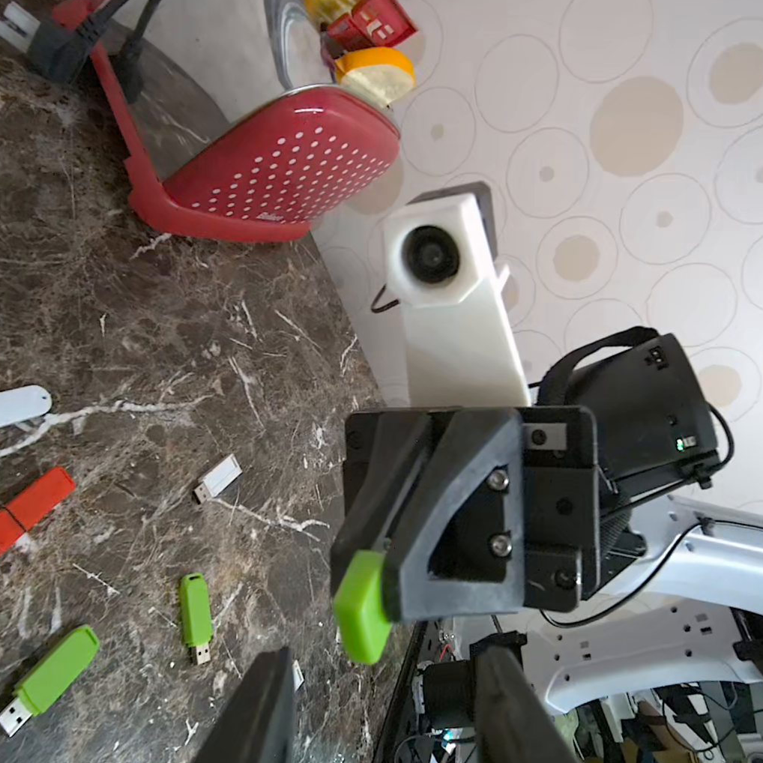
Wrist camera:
Camera distance of the green usb drive? Tell me briefly.
Around 11.4 centimeters.
L/R offset to the green usb drive from the tips? Tell me briefly.
Just about 0.5 centimeters left.
